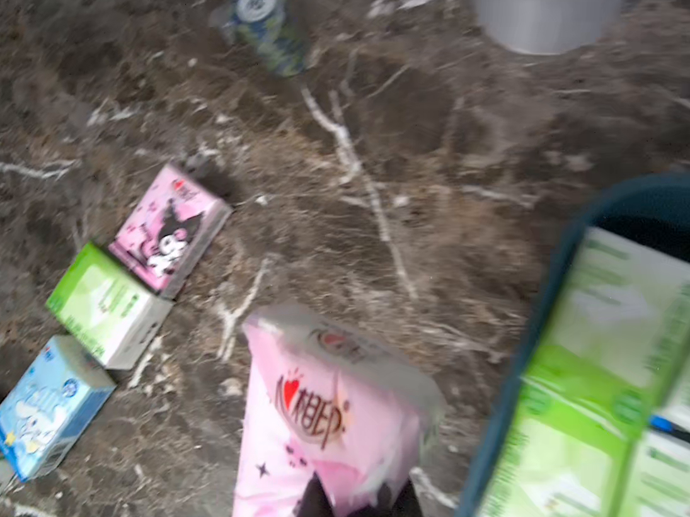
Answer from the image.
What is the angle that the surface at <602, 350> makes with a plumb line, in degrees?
~87 degrees

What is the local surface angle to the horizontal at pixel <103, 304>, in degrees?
~2 degrees

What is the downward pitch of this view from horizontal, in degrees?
~71 degrees

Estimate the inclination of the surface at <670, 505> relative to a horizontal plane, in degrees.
~1 degree

